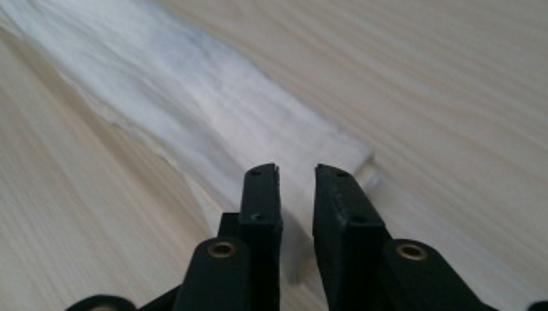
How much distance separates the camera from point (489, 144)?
0.542 ft

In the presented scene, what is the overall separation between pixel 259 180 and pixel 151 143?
10.1 cm

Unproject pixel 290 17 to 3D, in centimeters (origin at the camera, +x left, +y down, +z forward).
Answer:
(-1.0, -8.4, 22.0)

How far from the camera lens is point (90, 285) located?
13.5cm

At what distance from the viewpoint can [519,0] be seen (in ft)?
0.723

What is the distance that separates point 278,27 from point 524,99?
0.442ft

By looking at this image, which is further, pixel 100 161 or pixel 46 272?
pixel 100 161

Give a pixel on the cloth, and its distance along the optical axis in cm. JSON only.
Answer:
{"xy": [184, 94], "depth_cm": 17.3}

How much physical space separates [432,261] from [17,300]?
15.1cm

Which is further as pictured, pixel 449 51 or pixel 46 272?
pixel 449 51

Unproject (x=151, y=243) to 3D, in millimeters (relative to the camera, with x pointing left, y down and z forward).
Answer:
(51, 36, 144)

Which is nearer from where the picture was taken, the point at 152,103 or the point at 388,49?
the point at 152,103

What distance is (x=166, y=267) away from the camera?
138mm

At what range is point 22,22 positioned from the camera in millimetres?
218

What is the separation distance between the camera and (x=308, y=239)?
125mm

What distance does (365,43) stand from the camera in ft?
0.674

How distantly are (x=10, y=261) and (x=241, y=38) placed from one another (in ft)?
0.527

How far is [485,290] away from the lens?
0.131 meters
